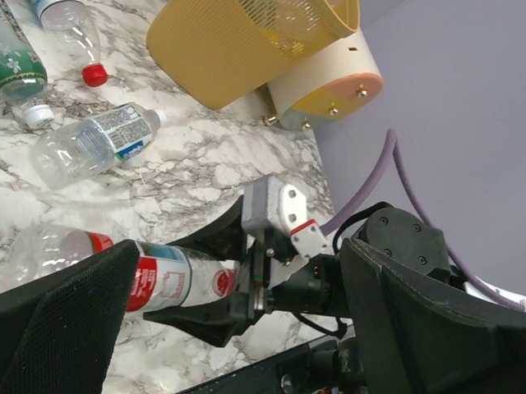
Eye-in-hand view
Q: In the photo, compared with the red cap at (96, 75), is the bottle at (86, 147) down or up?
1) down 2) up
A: 1) down
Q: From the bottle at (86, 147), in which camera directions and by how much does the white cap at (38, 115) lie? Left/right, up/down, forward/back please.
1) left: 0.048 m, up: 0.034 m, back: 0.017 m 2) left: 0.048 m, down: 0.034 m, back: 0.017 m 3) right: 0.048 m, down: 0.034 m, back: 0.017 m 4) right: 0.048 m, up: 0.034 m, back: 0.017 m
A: 1) left: 0.048 m, up: 0.034 m, back: 0.017 m
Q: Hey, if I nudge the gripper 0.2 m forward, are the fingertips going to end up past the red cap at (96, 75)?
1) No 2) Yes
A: 1) No
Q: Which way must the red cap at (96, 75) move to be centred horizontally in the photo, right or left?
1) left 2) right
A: 2) right
